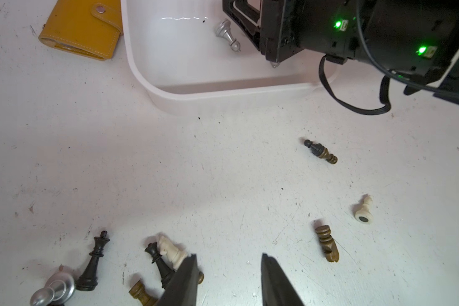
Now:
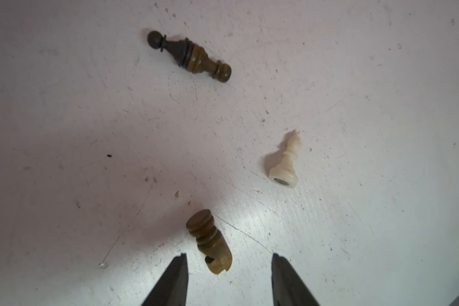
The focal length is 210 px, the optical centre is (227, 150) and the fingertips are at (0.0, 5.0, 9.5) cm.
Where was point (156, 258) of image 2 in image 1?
[298, 246]
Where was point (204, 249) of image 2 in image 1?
[325, 244]
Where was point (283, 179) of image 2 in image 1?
[365, 216]
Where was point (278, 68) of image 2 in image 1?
[357, 161]
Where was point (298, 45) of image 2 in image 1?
[366, 151]
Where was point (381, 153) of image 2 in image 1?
[422, 219]
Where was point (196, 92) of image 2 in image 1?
[319, 166]
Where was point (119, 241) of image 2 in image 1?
[282, 231]
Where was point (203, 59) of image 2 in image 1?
[326, 153]
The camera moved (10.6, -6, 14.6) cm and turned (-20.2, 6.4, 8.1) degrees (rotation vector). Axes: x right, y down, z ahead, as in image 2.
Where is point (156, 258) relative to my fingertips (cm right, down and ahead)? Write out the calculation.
Same point in image 1: (298, 246)
Lens distortion: small
Without the rotation = (298, 246) rotated by (20.2, -6.4, -8.1) degrees = (274, 157)
Parallax in x = 274 - 156 = 118 px
Pixels from centre = 274 - 227 = 47 px
Depth = (focal length * move right - pixels from centre * move ahead) / parallax = (210 * 10.6 - 47 * 14.6) / 118 = (2226 - 686.2) / 118 = 1539.8 / 118 = 13.0 cm
Right of the camera: about -4.5 cm
Down from the camera: about 6.3 cm
From the fingertips = (right, down, depth) - fingertips = (-4.5, 6.3, 13.0) - (0.0, 5.0, 9.5) = (-4.5, 1.3, 3.5) cm
Between the fingers? no
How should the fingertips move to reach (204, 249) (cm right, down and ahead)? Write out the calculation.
Same point in image 1: (325, 244)
Lens distortion: small
Without the rotation = (325, 244) rotated by (20.2, -6.4, -8.1) degrees = (297, 151)
Parallax in y = 151 - 249 = -98 px
Pixels from centre = 151 - 150 = 1 px
Depth = (focal length * move down - pixels from centre * move ahead) / parallax = (210 * (-6) - 1 * 14.6) / (-98) = (-1260 - 14.6) / (-98) = -1274.6 / (-98) = 13.0 cm
Right of the camera: about -1.4 cm
Down from the camera: about 5.8 cm
From the fingertips = (right, down, depth) - fingertips = (-1.4, 5.8, 13.0) - (0.0, 5.0, 9.5) = (-1.4, 0.8, 3.5) cm
Between the fingers? no
